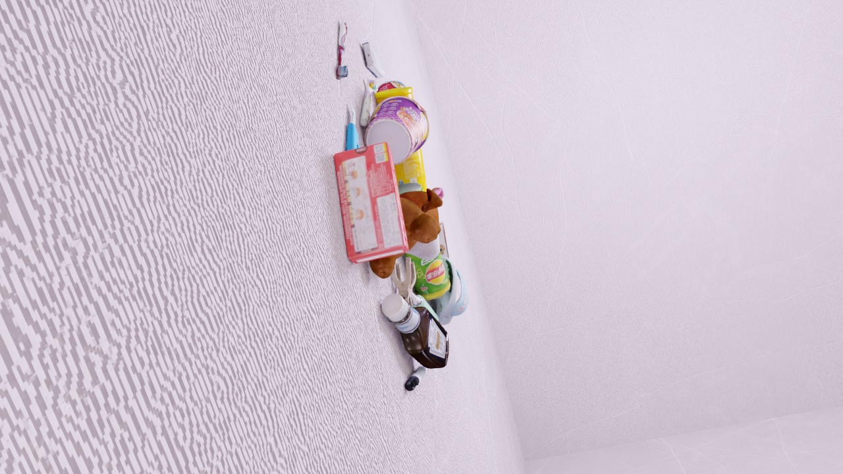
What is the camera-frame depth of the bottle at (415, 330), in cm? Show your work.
Edge pixels: (388, 295), (446, 365)
Physical size across the view ≈ 14.1 cm
Size in pixels = sqrt((446 - 388)^2 + (365 - 295)^2) = 91 px
Focal length ≈ 600 px
Depth = focal length * physical size / size in pixels = 600 * 14.1 / 91 = 93.0 cm
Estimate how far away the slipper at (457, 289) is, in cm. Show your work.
Edge pixels: (459, 271), (442, 324)
Physical size across the view ≈ 12.1 cm
Size in pixels = sqrt((459 - 442)^2 + (324 - 271)^2) = 56 px
Depth = focal length * physical size / size in pixels = 600 * 12.1 / 56 = 129.6 cm
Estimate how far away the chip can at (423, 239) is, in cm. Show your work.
Edge pixels: (419, 190), (434, 303)
Physical size across the view ≈ 21.4 cm
Size in pixels = sqrt((434 - 419)^2 + (303 - 190)^2) = 114 px
Depth = focal length * physical size / size in pixels = 600 * 21.4 / 114 = 112.6 cm
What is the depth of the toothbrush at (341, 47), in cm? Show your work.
Edge pixels: (341, 22), (341, 78)
Physical size across the view ≈ 9.4 cm
Size in pixels = 78 - 22 = 56 px
Depth = focal length * physical size / size in pixels = 600 * 9.4 / 56 = 100.7 cm
